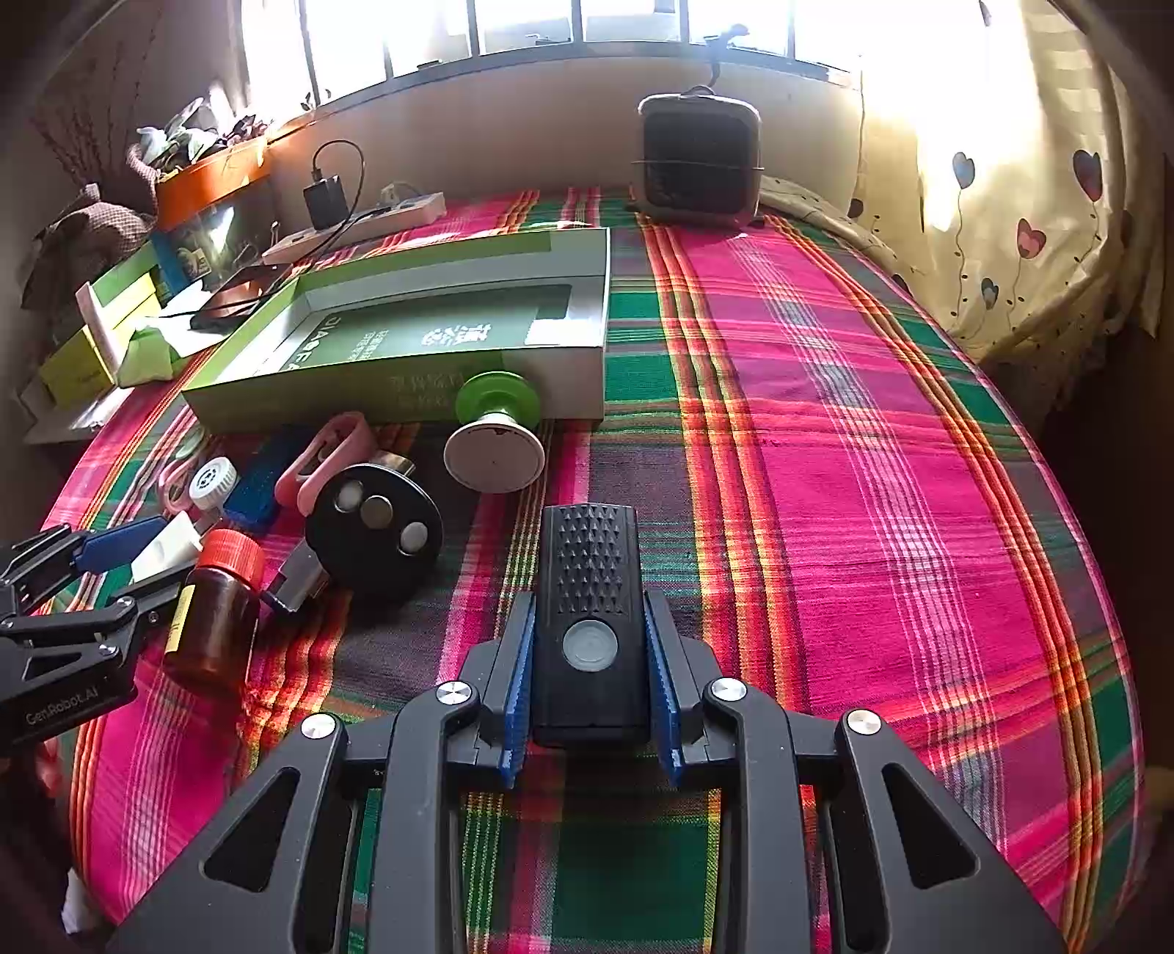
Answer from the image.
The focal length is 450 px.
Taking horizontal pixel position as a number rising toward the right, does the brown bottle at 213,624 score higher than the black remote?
No
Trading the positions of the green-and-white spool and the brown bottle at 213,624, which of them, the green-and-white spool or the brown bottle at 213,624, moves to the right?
The brown bottle
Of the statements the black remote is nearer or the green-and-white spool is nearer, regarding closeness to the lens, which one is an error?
The green-and-white spool is nearer
